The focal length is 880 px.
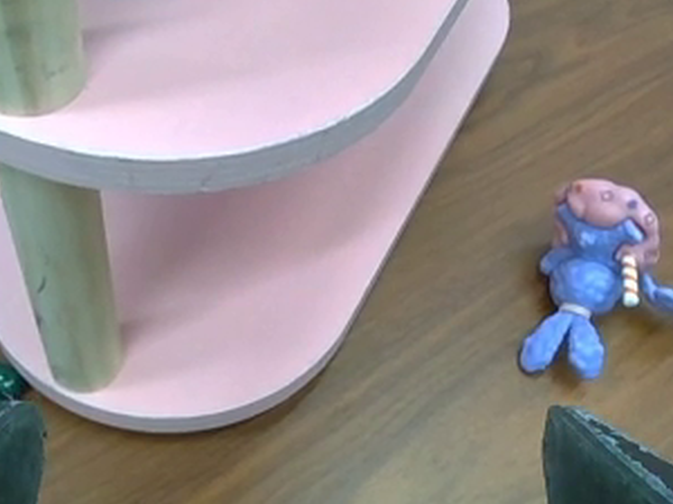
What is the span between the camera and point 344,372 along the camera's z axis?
1.356 ft

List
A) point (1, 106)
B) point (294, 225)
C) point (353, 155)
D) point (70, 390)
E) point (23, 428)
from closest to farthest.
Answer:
point (23, 428) → point (1, 106) → point (70, 390) → point (294, 225) → point (353, 155)

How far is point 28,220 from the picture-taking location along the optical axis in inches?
10.66

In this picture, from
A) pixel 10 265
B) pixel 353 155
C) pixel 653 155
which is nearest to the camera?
pixel 10 265

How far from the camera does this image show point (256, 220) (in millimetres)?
423

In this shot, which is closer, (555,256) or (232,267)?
(232,267)

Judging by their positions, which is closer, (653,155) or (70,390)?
(70,390)

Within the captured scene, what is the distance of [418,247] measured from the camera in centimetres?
46.1

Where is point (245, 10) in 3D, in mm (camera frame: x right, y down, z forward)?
(-27, -72, 262)

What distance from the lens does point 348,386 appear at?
41.0 cm

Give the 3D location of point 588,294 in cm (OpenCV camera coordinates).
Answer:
(12.2, 2.1, 42.4)

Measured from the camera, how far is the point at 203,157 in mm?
228

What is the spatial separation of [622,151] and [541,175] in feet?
0.195

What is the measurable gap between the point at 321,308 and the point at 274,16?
168 millimetres

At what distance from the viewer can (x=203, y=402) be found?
36.5cm

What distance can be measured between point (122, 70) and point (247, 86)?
1.36 inches

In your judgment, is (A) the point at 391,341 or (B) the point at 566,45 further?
(B) the point at 566,45

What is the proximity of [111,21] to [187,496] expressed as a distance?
20.7 centimetres

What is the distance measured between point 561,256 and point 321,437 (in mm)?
154

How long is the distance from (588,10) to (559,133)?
0.124m

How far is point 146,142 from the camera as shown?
0.228 metres

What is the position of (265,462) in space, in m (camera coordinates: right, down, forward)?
(-0.031, 0.093, 0.383)

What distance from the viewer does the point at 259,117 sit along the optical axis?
0.238 metres
